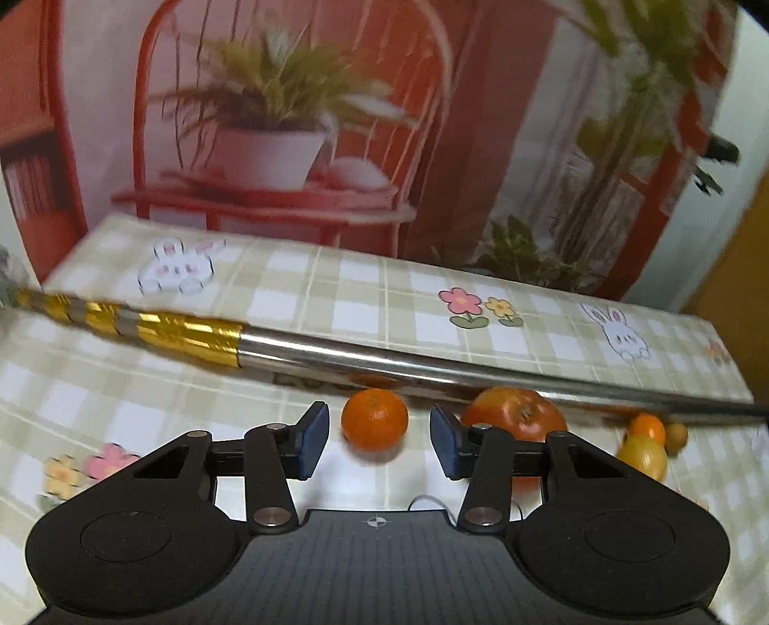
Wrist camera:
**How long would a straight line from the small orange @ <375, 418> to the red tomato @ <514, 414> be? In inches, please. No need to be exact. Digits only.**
3

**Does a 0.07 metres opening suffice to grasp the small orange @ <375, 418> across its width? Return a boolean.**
true

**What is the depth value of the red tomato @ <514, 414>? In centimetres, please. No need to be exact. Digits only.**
17

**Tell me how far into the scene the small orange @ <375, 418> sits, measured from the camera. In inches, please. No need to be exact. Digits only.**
7

